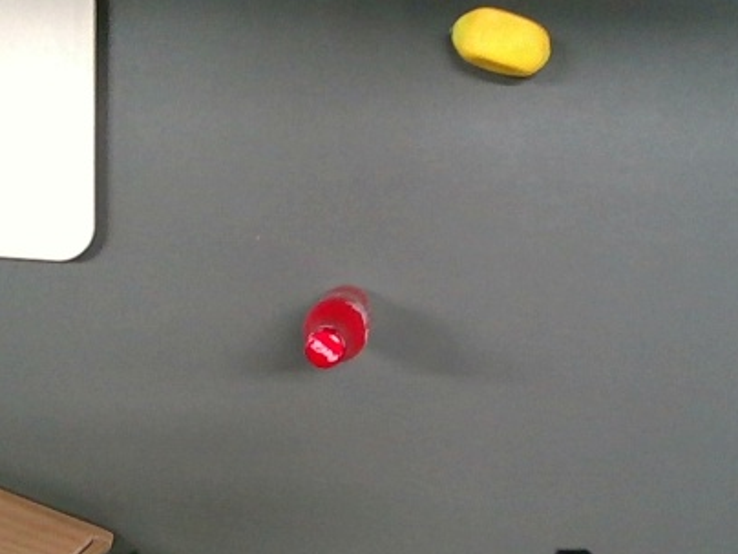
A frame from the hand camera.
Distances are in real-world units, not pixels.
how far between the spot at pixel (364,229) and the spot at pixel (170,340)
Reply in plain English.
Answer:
Around 21.5 centimeters, point to point.
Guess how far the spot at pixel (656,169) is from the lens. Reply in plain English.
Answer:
64.2 centimeters from the camera.
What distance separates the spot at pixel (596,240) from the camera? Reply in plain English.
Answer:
65.1 centimeters.
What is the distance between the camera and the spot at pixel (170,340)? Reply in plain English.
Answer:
Roughly 67.8 centimeters from the viewpoint.
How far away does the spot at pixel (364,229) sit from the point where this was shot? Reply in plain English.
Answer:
That's 66.0 centimeters.
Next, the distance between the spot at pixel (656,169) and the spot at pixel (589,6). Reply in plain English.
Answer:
roughly 15.7 centimeters
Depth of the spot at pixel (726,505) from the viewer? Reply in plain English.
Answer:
I'd say 66.8 centimeters.
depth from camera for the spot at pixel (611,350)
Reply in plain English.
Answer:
It's 65.9 centimeters away.
